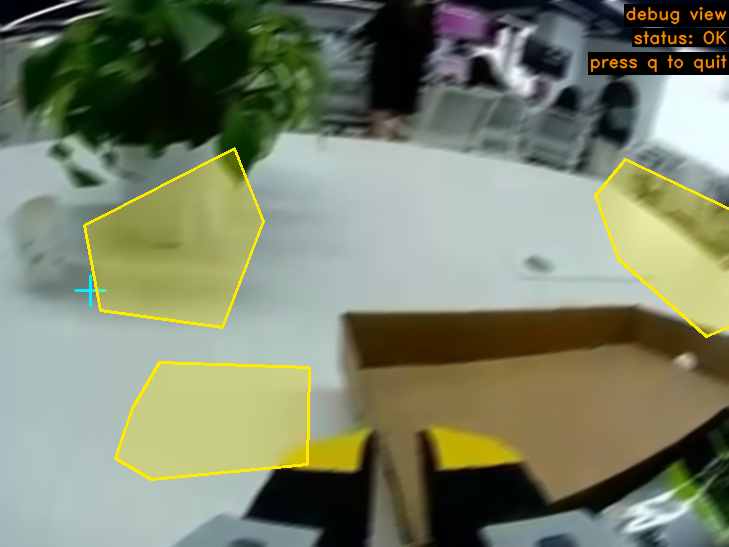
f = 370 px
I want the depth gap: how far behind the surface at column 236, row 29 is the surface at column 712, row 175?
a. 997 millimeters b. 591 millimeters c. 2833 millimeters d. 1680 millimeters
c
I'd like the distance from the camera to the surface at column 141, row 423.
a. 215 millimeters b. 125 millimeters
a
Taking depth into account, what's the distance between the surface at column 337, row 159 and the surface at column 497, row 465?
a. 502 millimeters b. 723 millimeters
b
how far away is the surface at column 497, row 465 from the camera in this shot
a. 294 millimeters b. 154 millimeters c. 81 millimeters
c
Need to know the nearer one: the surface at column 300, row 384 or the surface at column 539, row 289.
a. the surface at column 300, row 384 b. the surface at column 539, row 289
a
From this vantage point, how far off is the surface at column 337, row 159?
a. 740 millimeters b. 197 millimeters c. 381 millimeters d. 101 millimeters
a
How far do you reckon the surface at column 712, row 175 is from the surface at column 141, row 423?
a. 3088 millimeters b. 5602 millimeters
b
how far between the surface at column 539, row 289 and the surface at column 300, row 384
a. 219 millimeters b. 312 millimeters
b
